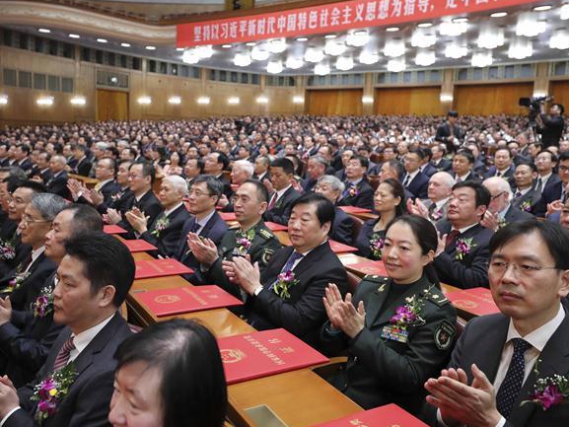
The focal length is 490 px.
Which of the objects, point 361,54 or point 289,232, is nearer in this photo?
point 289,232

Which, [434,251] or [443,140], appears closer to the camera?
[434,251]

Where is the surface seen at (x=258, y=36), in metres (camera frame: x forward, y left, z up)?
(13.46, 0.72, 4.94)

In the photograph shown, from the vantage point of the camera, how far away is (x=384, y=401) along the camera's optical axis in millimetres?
2007

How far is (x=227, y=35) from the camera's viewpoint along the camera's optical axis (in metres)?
14.4

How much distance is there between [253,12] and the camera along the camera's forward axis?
45.3 feet

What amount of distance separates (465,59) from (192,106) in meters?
13.0

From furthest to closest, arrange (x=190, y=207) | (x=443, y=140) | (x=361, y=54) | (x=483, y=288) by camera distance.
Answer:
(x=361, y=54) → (x=443, y=140) → (x=190, y=207) → (x=483, y=288)

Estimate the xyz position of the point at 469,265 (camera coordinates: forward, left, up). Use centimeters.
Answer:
(321, -120, -33)

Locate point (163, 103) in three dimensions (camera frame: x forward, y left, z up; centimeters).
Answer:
(2328, 587, 535)

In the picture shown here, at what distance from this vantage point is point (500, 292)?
1.55m

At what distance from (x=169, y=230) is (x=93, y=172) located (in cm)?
505

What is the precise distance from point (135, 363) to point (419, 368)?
1.22m

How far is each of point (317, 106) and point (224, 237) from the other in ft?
83.0

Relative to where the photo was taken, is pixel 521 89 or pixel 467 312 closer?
pixel 467 312

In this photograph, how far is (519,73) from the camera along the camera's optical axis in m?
20.2

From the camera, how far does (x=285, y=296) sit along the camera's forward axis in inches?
102

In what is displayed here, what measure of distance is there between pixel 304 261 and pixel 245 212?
0.85 m

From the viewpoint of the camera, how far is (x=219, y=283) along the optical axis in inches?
120

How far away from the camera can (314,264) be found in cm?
256

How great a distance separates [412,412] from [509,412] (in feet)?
1.88

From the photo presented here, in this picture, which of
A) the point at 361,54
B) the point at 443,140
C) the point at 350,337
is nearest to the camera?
the point at 350,337

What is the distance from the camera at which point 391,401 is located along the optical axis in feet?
6.64
